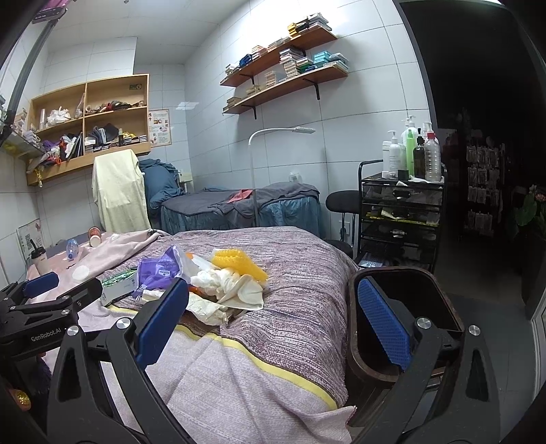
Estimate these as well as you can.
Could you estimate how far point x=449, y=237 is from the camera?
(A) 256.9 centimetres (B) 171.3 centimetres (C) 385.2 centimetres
B
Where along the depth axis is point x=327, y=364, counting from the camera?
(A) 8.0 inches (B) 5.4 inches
A
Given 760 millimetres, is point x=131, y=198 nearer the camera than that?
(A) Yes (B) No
B
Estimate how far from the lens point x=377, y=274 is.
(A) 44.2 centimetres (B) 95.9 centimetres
A
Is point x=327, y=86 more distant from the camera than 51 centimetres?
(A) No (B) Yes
B
